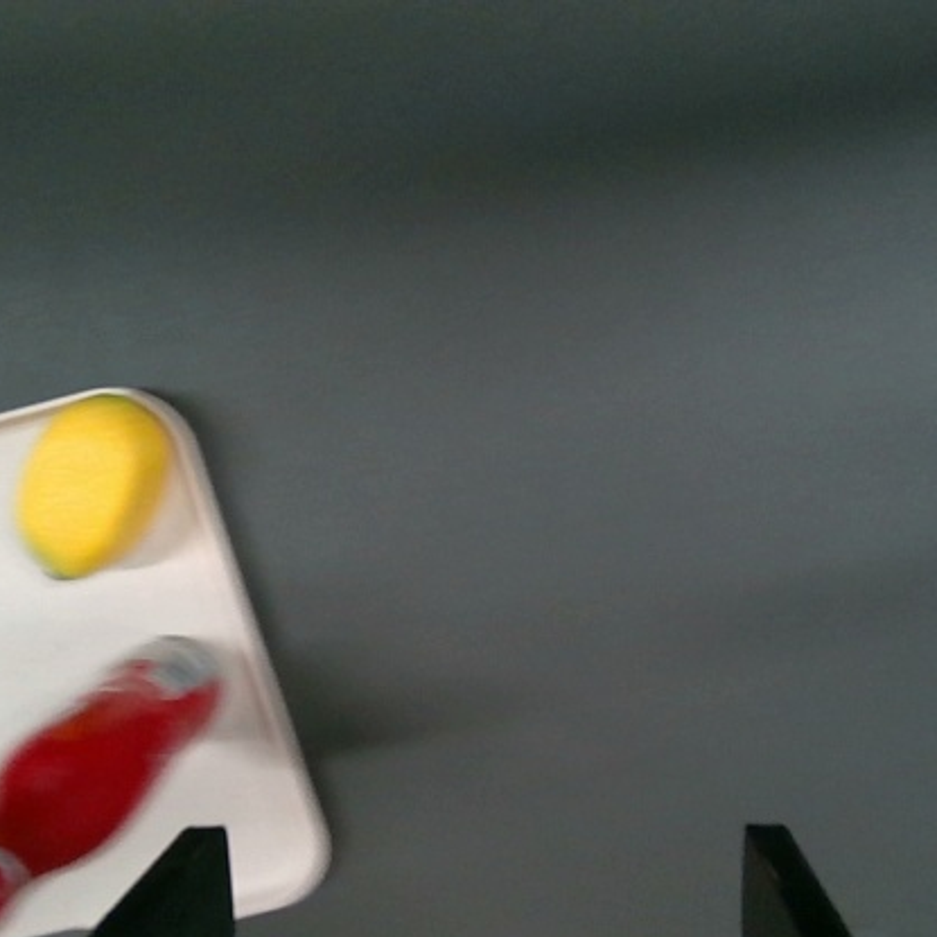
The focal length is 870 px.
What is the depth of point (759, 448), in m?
0.42
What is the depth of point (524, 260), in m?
0.40
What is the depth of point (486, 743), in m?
0.44
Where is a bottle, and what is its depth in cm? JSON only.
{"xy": [73, 784], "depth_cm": 30.5}
